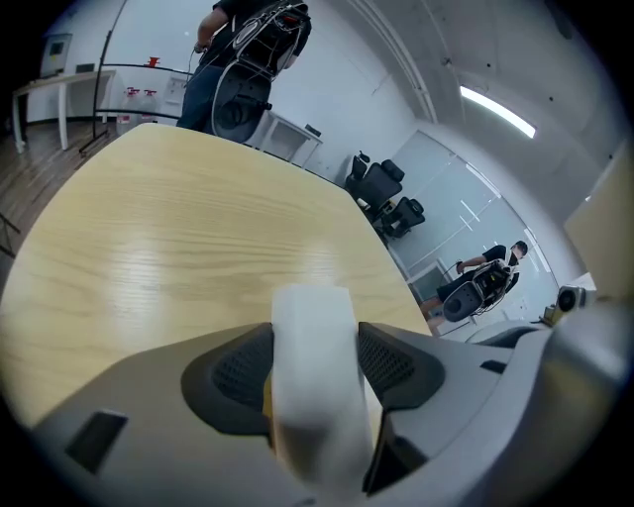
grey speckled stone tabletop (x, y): no grey speckled stone tabletop in view
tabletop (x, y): x=177, y=248
